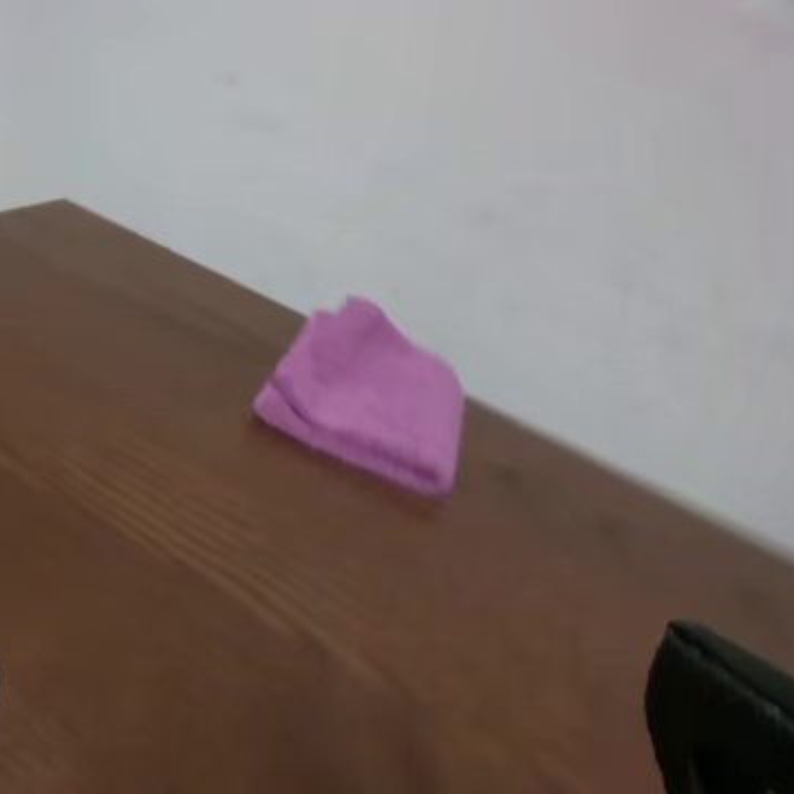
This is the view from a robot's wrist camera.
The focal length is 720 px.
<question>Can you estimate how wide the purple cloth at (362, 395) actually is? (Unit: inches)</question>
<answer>5.8</answer>
